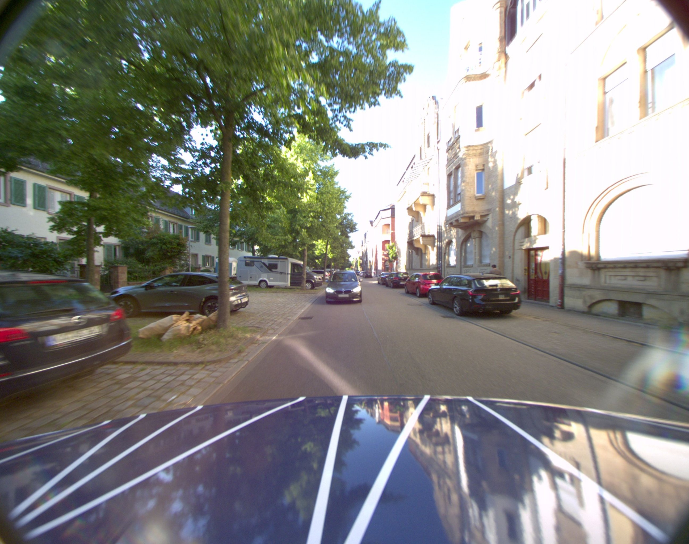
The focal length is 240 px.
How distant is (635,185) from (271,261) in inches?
743

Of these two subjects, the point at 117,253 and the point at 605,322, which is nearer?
the point at 605,322

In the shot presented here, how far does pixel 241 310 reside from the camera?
811cm

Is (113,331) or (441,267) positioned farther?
(441,267)

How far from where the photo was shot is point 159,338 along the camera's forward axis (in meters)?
4.83

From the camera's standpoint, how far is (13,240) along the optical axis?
9.81 metres

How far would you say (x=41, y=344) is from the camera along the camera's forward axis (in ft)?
8.09

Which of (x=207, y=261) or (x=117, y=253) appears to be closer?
(x=117, y=253)

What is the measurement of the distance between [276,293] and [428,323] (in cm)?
1166

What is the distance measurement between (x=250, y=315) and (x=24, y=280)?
1025cm

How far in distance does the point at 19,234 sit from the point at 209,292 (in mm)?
12744

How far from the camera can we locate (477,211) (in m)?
12.8

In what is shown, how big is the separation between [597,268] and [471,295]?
3.75 metres

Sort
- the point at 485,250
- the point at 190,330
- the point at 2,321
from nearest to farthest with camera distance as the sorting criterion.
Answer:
the point at 2,321
the point at 190,330
the point at 485,250

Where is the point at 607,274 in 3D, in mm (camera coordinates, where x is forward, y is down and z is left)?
(7183, -1, -7772)

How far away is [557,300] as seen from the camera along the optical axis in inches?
349

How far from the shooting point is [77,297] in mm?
3112

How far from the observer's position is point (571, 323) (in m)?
7.00

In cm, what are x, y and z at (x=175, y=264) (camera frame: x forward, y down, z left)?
(1701, -72, 1196)

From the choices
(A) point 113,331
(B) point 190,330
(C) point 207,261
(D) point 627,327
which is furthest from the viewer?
(C) point 207,261

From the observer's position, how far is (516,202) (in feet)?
36.0

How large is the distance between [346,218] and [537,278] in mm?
21496

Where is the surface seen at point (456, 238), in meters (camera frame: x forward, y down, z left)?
(17.15, -2.54, -7.83)
